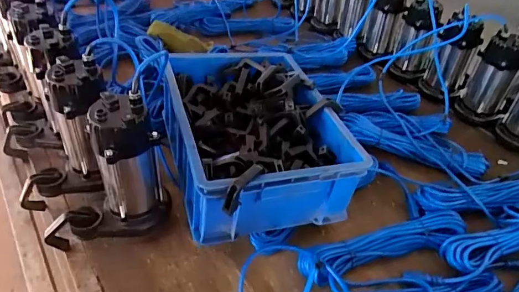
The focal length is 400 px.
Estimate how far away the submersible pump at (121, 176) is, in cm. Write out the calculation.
Endpoints: (124, 93), (67, 251)
True span: about 27.5 cm
Span in pixels = sqrt((124 - 67)^2 + (251 - 93)^2) = 168 px
Depth = focal length * true span / span in pixels = 400 * 27.5 / 168 = 65.5 cm
